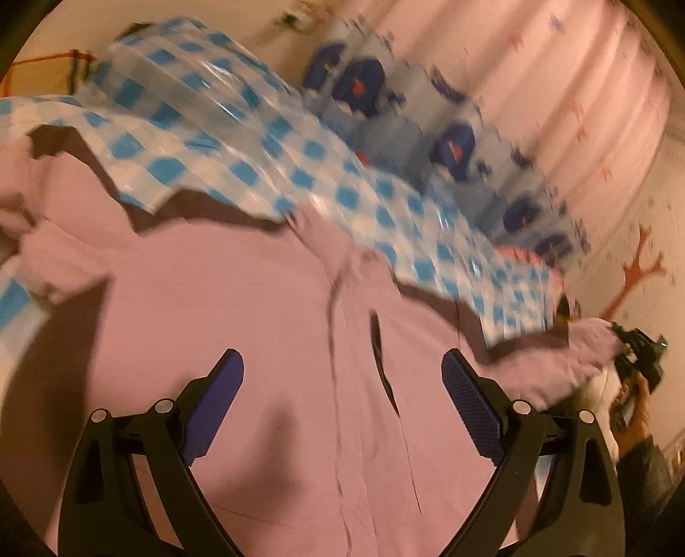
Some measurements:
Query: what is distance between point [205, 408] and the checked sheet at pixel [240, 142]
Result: Around 508 mm, point to point.
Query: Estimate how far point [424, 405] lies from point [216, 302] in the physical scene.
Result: roughly 238 mm
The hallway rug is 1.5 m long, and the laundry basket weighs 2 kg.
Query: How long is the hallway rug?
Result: 1.5 m
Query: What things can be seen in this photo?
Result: A pink garment or cloth with dark trim, a blue and white checked sheet, a patterned curtain, a tree-like wall decoration and gripper parts are in view.
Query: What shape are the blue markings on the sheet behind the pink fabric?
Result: They are roughly square checks.
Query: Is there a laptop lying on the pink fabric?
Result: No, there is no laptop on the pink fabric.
